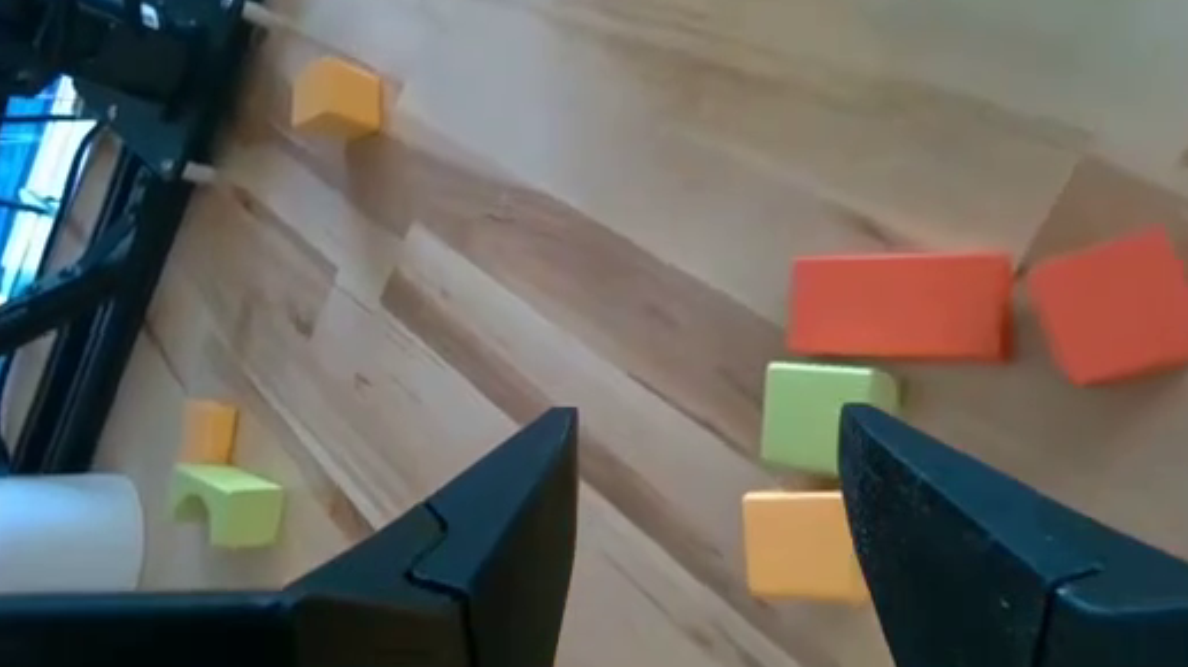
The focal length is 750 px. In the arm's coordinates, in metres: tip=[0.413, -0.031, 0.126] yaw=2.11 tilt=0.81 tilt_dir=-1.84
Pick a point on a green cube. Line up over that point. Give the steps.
Green cube: pixel (821, 408)
Spot straight below the gripper: (955, 443)
Gap right in the picture ≈ -0.027 m
Gap up in the picture ≈ 0.009 m
Picture right, in the arm's axes = (cos(yaw), sin(yaw)) = (cos(2.11), sin(2.11)) = (-0.513, 0.858)
Picture up, in the arm's axes = (-sin(yaw), cos(yaw)) = (-0.858, -0.513)
Move = gap right · picture right + gap up · picture up = -0.027 · (-0.513, 0.858) + 0.009 · (-0.858, -0.513) = (0.006, -0.028) m
New position = tip + move = (0.413, -0.031) + (0.006, -0.028) = (0.419, -0.059) m
Distance to move = √(0.006² + (-0.028)²) = 0.029 m
Lined up to begin with (within 0.02 m)? 0.029 ≥ 0.02, so no
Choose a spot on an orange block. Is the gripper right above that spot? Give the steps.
Orange block: pixel (338, 100)
Spot straight below the gripper: (955, 443)
Gap right in the picture ≈ -0.269 m
Gap up in the picture ≈ 0.169 m
Picture right, in the arm's axes = (cos(yaw), sin(yaw)) = (cos(2.11), sin(2.11)) = (-0.513, 0.858)
Picture up, in the arm's axes = (-sin(yaw), cos(yaw)) = (-0.858, -0.513)
Move = gap right · picture right + gap up · picture up = -0.269 · (-0.513, 0.858) + 0.169 · (-0.858, -0.513) = (-0.007, -0.317) m
New position = tip + move = (0.413, -0.031) + (-0.007, -0.317) = (0.406, -0.348) m
Distance to move = √((-0.007)² + (-0.317)²) = 0.317 m
Lined up (within 0.02 m)? 0.317 ≥ 0.02, so no
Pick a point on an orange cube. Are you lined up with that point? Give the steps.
Orange cube: pixel (796, 543)
Spot straight below the gripper: (955, 443)
Gap right in the picture ≈ -0.038 m
Gap up in the picture ≈ -0.028 m
Picture right, in the arm's axes = (cos(yaw), sin(yaw)) = (cos(2.11), sin(2.11)) = (-0.513, 0.858)
Picture up, in the arm's axes = (-sin(yaw), cos(yaw)) = (-0.858, -0.513)
Move = gap right · picture right + gap up · picture up = -0.038 · (-0.513, 0.858) + (-0.028) · (-0.858, -0.513) = (0.044, -0.018) m
New position = tip + move = (0.413, -0.031) + (0.044, -0.018) = (0.457, -0.049) m
Distance to move = √(0.044² + (-0.018)²) = 0.048 m
Lined up (within 0.02 m)? 0.048 ≥ 0.02, so no
